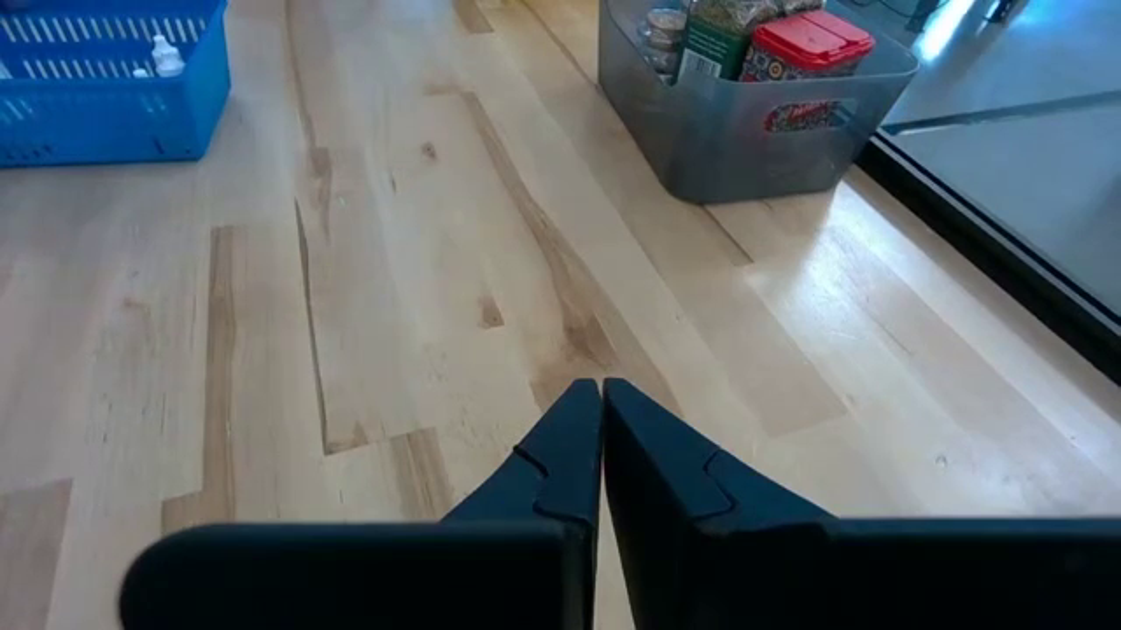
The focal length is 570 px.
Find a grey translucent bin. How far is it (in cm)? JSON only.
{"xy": [722, 160], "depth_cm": 32.3}
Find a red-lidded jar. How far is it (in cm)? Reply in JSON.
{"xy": [808, 46], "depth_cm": 31.2}
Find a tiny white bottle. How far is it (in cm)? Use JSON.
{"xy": [165, 53], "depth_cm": 34.0}
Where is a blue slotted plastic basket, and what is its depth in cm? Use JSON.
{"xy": [88, 114], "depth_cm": 30.4}
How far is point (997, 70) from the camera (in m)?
2.060
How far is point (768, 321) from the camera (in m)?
0.289
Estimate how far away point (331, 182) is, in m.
0.339
